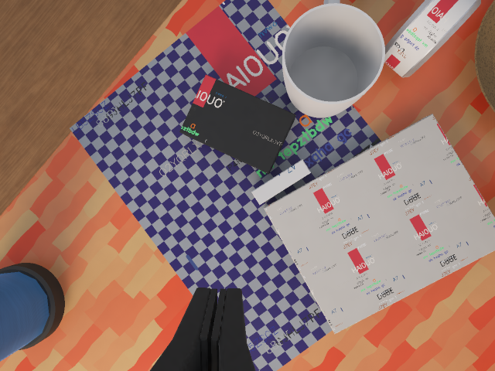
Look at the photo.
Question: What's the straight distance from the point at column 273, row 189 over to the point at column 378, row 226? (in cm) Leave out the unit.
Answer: 10.7

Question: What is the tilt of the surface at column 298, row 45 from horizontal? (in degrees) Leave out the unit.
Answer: 86

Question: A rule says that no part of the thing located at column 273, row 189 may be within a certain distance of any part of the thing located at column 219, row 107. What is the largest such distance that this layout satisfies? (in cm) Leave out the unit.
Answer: 0.6

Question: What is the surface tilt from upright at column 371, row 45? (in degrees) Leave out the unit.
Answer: 2

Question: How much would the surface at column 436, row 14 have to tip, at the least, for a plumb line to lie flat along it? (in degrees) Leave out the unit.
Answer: 76

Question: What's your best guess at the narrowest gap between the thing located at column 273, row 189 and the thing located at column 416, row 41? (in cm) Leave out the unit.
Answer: 11.8

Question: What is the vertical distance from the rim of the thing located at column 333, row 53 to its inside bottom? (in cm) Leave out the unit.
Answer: 7.5

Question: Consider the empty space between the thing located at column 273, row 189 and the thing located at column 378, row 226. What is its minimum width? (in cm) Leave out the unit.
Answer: 0.5

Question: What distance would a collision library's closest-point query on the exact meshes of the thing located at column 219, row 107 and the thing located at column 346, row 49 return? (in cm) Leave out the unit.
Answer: 0.8

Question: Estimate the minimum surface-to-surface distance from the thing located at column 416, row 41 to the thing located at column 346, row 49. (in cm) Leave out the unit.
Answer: 1.2

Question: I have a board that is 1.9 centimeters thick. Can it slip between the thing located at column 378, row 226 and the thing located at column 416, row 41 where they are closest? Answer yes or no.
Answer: yes

